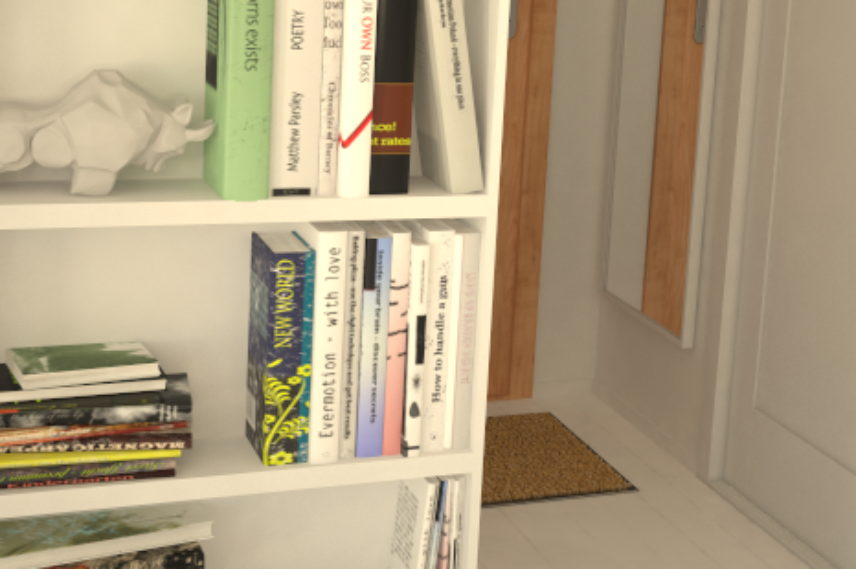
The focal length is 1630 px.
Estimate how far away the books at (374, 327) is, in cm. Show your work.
Edge pixels: (378, 225), (368, 458)
Real size ≈ 31.4 cm
Size in the image = √((378 − 368)² + (458 − 225)²) = 233 px
Distance from the camera = focal length × real size / size in the image = 1630 × 31.4 / 233 = 219.7 cm
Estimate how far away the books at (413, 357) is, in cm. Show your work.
Edge pixels: (421, 232), (412, 453)
Real size ≈ 30.6 cm
Size in the image = √((421 − 412)² + (453 − 232)²) = 221 px
Distance from the camera = focal length × real size / size in the image = 1630 × 30.6 / 221 = 225.7 cm
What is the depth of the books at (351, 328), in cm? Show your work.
Edge pixels: (354, 224), (345, 459)
Real size ≈ 32.2 cm
Size in the image = √((354 − 345)² + (459 − 224)²) = 235 px
Distance from the camera = focal length × real size / size in the image = 1630 × 32.2 / 235 = 223.3 cm
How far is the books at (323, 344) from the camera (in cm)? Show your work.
Edge pixels: (322, 227), (334, 462)
Real size ≈ 31.9 cm
Size in the image = √((334 − 322)² + (462 − 227)²) = 235 px
Distance from the camera = focal length × real size / size in the image = 1630 × 31.9 / 235 = 221.3 cm
